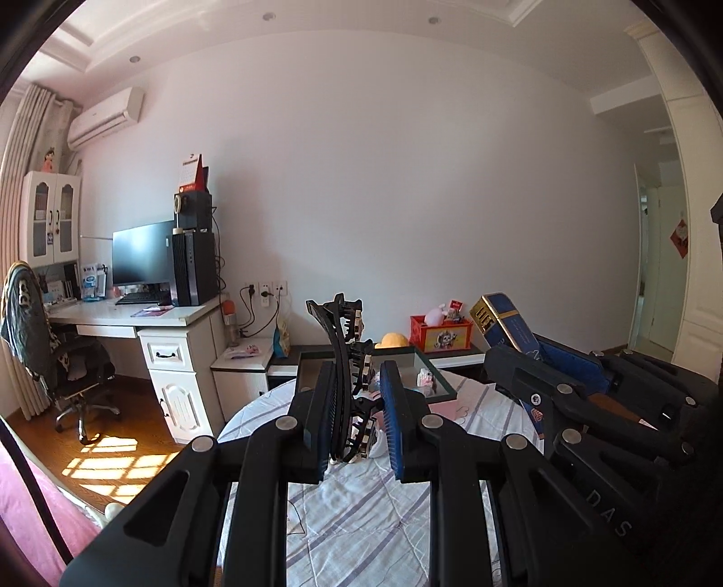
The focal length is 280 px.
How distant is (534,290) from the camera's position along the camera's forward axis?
1737 mm

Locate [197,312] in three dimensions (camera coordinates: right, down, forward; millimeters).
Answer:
(-734, 68, 1145)

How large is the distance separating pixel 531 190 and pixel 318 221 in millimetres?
1517

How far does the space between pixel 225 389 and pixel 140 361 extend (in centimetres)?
101.6

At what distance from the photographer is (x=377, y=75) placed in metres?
1.382

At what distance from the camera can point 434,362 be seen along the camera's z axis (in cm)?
138.3

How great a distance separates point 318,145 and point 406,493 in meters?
1.657

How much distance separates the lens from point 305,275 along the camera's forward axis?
158.2 cm

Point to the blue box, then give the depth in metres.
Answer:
[502, 321], 0.123 metres

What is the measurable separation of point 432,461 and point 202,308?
137.4 centimetres

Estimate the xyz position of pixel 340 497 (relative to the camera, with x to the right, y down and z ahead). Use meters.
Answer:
(-0.019, 0.257, 0.289)

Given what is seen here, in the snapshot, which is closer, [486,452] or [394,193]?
[486,452]

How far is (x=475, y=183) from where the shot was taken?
1.568 metres

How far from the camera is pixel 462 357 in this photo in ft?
4.667

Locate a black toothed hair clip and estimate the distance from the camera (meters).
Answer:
(342, 348), 0.125 meters

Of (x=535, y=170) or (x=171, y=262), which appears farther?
(x=535, y=170)

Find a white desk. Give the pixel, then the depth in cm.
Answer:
[136, 316], 104.7 cm

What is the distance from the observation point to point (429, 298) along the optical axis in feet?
5.491

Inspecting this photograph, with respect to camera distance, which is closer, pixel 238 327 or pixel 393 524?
pixel 393 524

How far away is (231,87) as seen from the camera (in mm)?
1311

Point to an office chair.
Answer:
[68,370]
